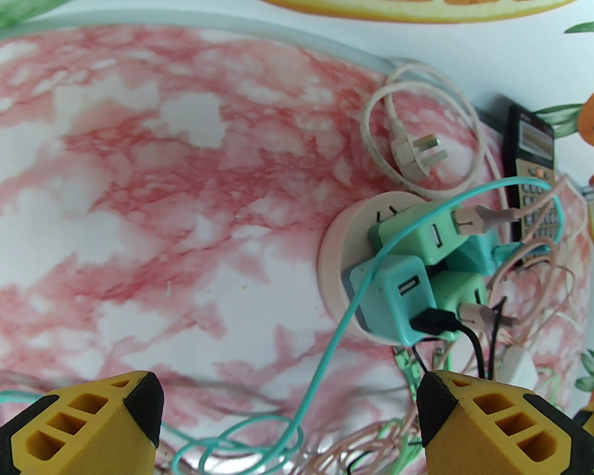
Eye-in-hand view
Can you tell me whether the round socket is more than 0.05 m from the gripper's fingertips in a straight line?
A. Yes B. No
A.

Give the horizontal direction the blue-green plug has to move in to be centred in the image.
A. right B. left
B.

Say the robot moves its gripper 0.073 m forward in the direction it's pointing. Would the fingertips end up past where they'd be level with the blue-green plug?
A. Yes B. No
A.

